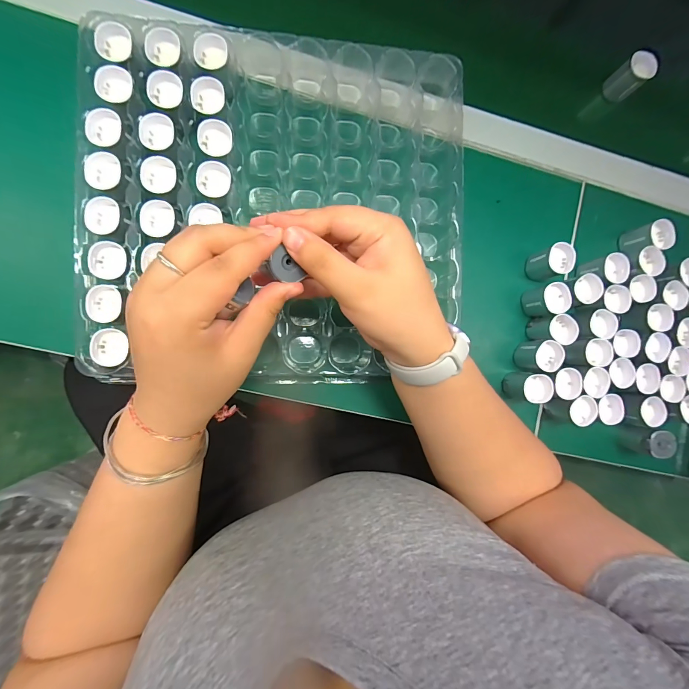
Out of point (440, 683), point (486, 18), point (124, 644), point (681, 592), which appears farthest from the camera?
point (486, 18)

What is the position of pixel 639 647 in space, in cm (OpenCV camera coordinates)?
(12.9, 13.3, 14.5)

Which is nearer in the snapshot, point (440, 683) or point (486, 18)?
point (440, 683)

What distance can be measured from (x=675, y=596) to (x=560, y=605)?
58mm

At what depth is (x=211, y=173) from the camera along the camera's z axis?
290 millimetres

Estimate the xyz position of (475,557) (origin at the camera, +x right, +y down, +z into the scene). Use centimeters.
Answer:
(7.9, 12.8, 19.9)

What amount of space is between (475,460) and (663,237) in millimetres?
315

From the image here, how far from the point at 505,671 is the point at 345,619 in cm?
7.6

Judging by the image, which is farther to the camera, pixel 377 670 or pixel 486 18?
pixel 486 18

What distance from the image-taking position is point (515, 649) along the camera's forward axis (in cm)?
15.1

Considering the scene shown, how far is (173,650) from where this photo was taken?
0.182 meters

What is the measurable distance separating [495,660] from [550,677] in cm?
2.1

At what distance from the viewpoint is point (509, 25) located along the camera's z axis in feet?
3.076

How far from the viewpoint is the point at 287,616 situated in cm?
18.1

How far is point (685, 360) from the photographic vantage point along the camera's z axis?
13.57 inches

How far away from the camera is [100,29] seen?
0.268 m

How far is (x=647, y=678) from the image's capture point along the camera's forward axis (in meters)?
0.132

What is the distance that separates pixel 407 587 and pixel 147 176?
1.174ft

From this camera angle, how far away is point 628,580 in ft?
0.593

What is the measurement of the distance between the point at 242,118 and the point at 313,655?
0.375 m

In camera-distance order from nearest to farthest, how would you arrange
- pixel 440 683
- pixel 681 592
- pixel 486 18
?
pixel 440 683
pixel 681 592
pixel 486 18

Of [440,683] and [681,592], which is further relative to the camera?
[681,592]

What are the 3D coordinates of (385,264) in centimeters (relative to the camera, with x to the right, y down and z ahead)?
(2.5, -4.8, 19.9)
